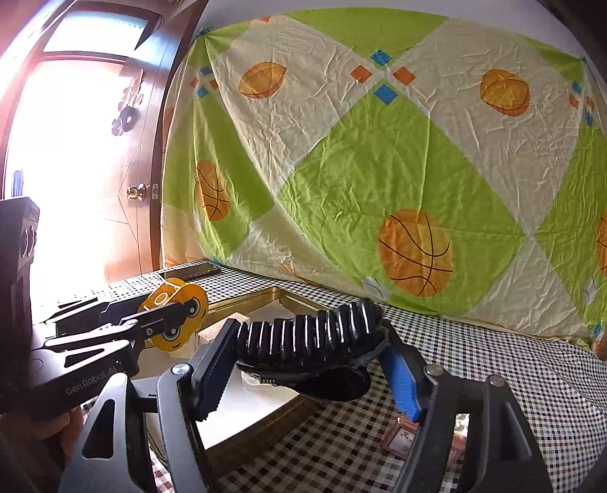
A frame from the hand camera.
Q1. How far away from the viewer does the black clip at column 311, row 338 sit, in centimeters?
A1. about 10 centimeters

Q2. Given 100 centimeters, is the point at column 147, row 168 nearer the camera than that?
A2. yep

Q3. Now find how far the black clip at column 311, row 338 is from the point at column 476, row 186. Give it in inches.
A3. about 16 inches

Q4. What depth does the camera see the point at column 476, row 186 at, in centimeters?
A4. about 32 centimeters

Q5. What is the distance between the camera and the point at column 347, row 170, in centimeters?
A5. about 42 centimeters

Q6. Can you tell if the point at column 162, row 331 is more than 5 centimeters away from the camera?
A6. yep

